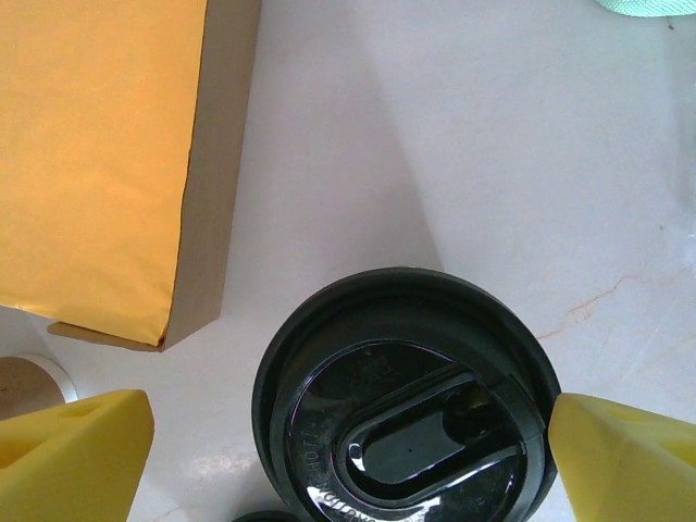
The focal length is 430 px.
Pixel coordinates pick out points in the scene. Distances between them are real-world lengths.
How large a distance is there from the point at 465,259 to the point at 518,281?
2.9 cm

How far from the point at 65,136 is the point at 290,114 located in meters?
0.11

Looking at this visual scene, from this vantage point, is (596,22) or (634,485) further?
(596,22)

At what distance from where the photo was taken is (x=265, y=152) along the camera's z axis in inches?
8.95

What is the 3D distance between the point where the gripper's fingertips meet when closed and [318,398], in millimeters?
20

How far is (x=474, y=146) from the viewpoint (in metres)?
0.21

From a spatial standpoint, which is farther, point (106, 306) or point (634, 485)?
point (106, 306)

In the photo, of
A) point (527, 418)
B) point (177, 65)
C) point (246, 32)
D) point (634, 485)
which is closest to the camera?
point (634, 485)

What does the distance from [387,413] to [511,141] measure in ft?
0.52

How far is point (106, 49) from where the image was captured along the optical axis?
187mm

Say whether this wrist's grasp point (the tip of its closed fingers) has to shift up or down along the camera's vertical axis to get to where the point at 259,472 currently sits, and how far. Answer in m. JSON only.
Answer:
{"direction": "down", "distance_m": 0.092}

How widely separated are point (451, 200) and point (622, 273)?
9.2cm

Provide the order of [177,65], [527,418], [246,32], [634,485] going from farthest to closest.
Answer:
[246,32] > [177,65] > [527,418] > [634,485]

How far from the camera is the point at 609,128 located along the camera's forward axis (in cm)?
20.4

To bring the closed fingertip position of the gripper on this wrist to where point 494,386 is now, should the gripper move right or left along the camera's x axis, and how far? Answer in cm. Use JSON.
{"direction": "right", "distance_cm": 3.4}

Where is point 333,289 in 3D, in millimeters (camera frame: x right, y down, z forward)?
(-4, 8, 121)

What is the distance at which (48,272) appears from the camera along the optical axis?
20.7 cm

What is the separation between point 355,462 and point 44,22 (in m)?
0.22

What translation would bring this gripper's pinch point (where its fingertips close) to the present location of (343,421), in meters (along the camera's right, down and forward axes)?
(-0.002, 0.008, 0.018)

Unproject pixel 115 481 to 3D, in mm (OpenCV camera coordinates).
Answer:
(-44, 42, 81)

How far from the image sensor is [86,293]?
0.20m

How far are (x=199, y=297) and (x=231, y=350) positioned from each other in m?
0.05

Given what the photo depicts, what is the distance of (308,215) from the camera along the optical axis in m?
0.23

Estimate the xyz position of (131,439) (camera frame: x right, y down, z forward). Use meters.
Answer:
(-0.044, 0.037, 0.087)

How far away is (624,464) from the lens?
0.07 meters

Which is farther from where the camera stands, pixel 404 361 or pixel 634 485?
pixel 404 361

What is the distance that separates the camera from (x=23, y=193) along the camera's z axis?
20.6cm
